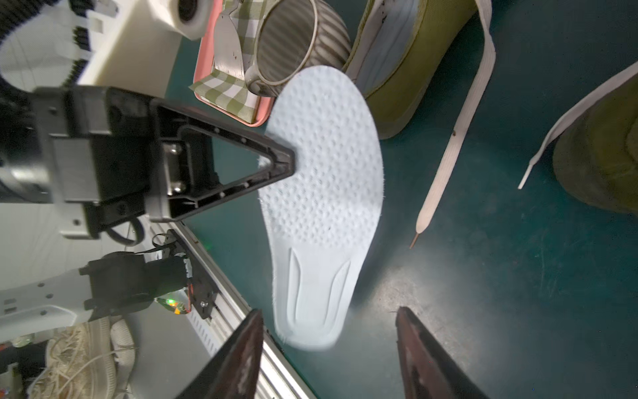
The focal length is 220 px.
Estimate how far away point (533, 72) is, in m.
0.188
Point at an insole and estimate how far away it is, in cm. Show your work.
Pixel: (322, 206)
Endpoints: (260, 201), (379, 215)
Apparent size = √((379 − 260)² + (215 − 201)²) = 120 px
Actual size ≈ 8.5 cm
Depth = focal length × actual size / apparent size = 220 × 8.5 / 120 = 15.6 cm
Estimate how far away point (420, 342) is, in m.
0.073
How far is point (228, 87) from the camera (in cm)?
37.0
